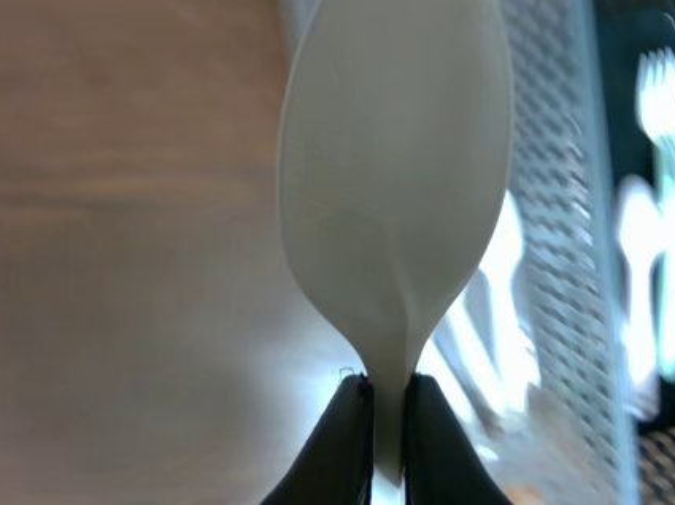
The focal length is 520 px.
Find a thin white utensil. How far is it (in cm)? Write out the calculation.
Position in the image: (640, 226)
Edge pixels: (640, 178), (640, 418)
Span in the image = 418 − 178 = 240 px
Physical span ≈ 16.1 cm
Depth = focal length × physical span / span in the image = 520 × 16.1 / 240 = 34.9 cm
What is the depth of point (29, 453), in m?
0.306
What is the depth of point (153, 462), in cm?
31.7
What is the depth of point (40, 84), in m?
0.284
